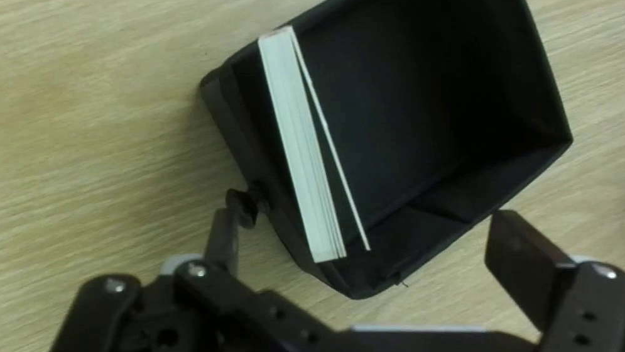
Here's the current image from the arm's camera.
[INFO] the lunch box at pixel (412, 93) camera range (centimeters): 30.3
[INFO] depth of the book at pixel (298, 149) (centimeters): 17.1
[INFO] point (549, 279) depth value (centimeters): 13.1
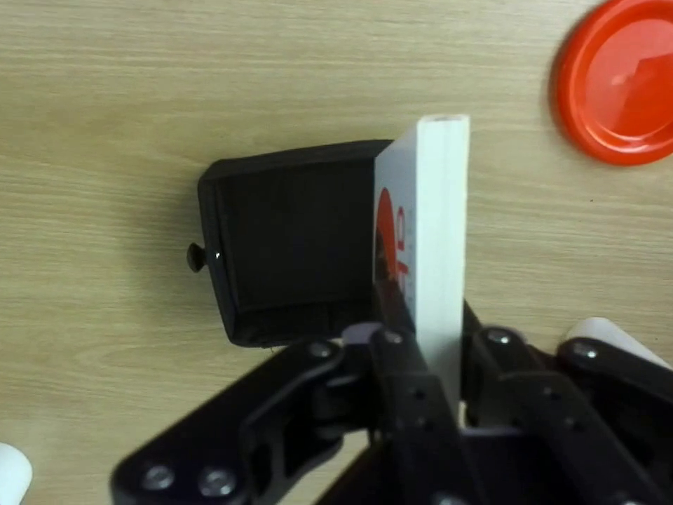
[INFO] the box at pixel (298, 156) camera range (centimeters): 35.8
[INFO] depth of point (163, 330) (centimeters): 45.6
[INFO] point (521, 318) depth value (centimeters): 48.5
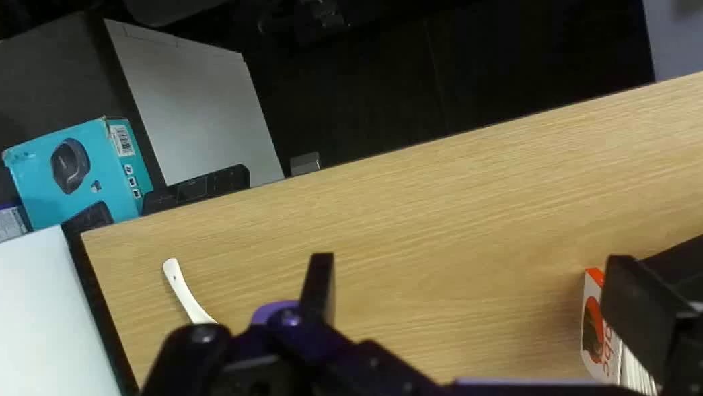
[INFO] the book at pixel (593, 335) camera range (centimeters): 43.3
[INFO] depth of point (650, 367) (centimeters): 12.9
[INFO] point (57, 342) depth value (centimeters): 59.9
